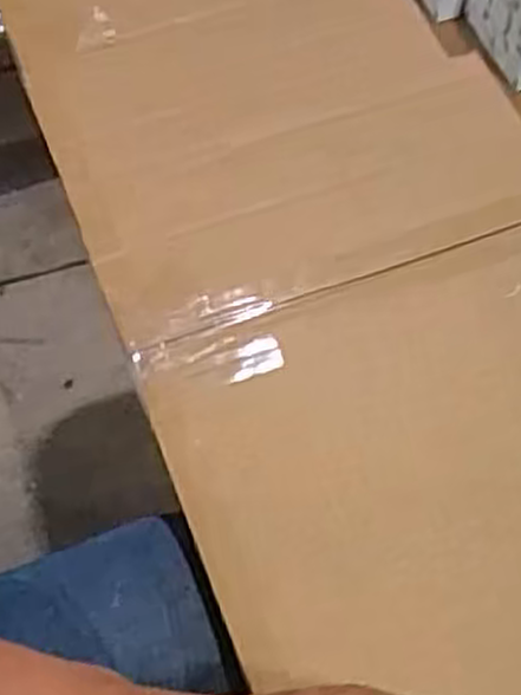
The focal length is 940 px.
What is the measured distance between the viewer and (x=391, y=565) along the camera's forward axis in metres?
0.486

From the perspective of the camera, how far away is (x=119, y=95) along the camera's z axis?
67.7 centimetres

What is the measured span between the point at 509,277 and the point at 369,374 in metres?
0.112

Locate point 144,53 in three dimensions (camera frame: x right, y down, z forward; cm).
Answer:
(-8.6, -21.7, 70.3)

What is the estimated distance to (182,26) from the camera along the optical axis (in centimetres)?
71.5

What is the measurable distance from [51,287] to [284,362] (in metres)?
1.033

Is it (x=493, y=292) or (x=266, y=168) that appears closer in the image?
(x=493, y=292)

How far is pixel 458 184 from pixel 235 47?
0.202 m

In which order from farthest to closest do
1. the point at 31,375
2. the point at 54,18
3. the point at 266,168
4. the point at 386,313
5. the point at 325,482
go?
1. the point at 31,375
2. the point at 54,18
3. the point at 266,168
4. the point at 386,313
5. the point at 325,482

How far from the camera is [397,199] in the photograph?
0.624 metres

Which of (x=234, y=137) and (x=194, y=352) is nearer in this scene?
(x=194, y=352)

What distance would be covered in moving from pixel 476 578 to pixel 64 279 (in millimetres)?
1152

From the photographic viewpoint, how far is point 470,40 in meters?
0.707

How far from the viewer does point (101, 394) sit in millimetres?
1401

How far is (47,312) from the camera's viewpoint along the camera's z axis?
1.494m

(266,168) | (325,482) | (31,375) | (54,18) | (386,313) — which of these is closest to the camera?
(325,482)

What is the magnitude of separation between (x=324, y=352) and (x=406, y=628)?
0.545ft

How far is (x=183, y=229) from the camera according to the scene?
0.613 metres

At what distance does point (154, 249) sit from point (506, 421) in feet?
0.805

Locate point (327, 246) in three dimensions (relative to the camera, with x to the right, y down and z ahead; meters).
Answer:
(0.043, -0.064, 0.597)

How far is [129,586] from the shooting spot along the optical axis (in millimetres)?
495

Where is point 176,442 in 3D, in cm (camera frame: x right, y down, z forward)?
(-4.7, 5.4, 53.0)

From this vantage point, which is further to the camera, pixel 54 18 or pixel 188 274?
pixel 54 18
